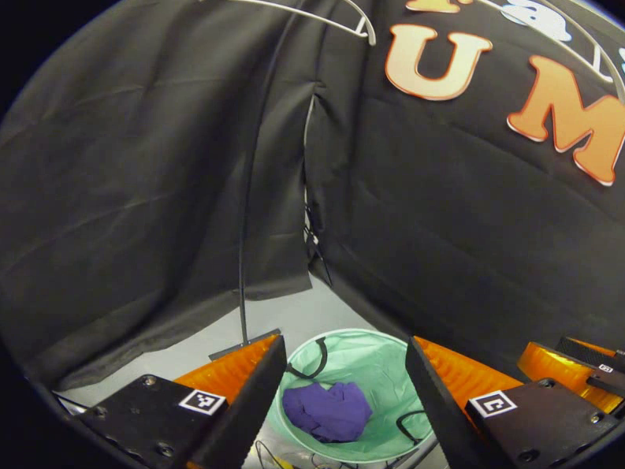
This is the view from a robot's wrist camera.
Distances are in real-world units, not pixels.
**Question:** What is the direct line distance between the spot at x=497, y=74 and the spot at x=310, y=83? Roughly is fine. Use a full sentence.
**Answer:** The spot at x=310, y=83 lies at a distance from the spot at x=497, y=74 of about 22 inches.

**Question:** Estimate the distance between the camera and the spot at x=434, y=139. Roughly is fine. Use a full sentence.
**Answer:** The photo places the spot at x=434, y=139 at a depth of 24 inches.

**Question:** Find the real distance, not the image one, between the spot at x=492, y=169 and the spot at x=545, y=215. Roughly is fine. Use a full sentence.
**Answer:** The actual distance between the spot at x=492, y=169 and the spot at x=545, y=215 is close to 9 inches.

